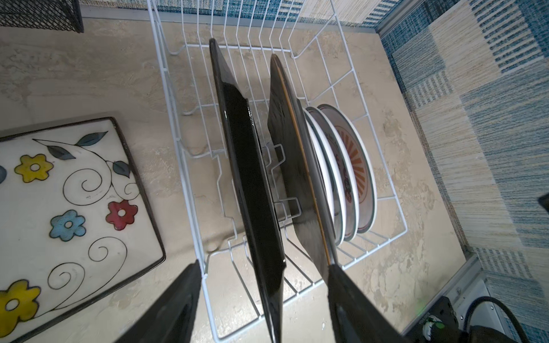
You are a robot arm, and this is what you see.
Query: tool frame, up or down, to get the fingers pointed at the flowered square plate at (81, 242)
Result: down
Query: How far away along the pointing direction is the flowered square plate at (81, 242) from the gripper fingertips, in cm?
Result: 11.9 centimetres
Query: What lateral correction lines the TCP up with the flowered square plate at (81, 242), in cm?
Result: 23.1 centimetres left
